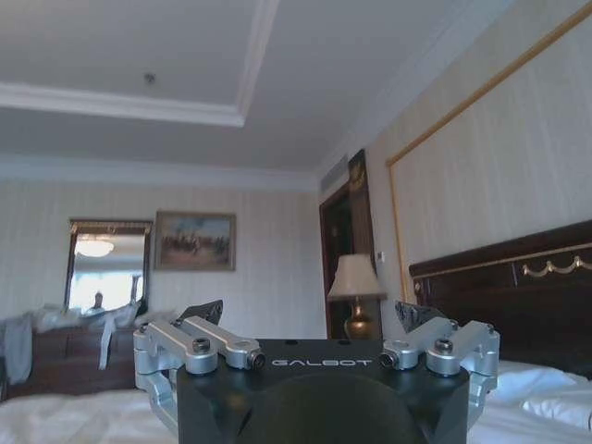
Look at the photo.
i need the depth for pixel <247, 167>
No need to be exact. 4.0 m.
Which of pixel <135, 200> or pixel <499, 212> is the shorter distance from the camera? Pixel <499, 212>.
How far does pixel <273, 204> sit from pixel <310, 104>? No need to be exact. 1.5 m.
